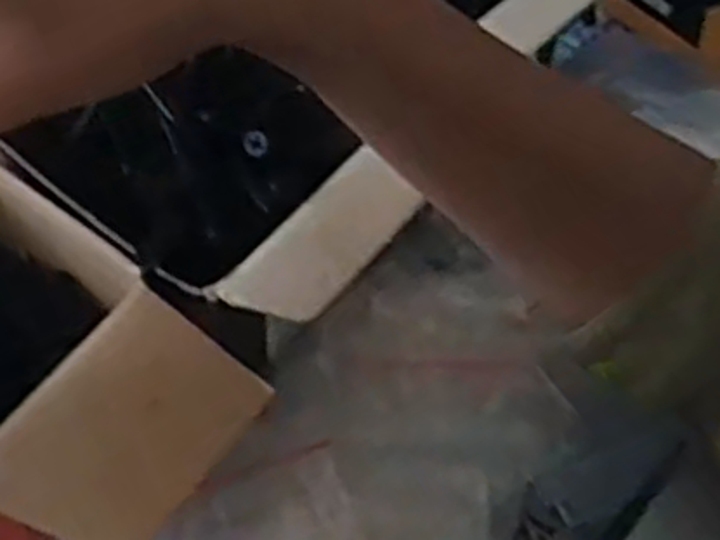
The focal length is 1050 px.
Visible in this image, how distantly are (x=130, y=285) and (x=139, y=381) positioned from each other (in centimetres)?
3.3

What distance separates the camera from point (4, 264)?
339 millimetres

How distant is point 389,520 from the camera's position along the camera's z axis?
326mm

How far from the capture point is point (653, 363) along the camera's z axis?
287 millimetres

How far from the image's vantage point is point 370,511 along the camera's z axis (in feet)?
1.07

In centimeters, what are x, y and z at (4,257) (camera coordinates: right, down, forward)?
(-11.7, -0.4, 33.9)

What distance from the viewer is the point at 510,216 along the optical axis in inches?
10.32

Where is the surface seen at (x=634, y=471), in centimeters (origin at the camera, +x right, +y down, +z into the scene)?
(8.7, 6.4, 35.7)

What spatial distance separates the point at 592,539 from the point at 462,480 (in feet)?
0.15

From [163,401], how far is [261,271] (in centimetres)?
4.4

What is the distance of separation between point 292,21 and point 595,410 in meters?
0.20

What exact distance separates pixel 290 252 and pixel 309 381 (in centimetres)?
6.7

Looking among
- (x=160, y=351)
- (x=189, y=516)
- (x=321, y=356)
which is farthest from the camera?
(x=321, y=356)

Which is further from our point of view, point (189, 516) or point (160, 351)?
point (189, 516)

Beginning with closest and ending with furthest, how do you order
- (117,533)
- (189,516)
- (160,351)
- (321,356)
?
(117,533) → (160,351) → (189,516) → (321,356)

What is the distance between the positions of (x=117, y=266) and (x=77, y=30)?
113mm

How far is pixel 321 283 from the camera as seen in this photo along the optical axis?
0.936 feet

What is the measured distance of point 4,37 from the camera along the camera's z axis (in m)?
0.19

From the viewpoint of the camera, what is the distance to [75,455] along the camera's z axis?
0.855 ft

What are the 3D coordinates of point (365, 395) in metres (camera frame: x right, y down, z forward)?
(0.001, 0.039, 0.342)

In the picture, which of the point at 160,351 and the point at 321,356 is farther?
the point at 321,356

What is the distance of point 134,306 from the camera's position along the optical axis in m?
0.29
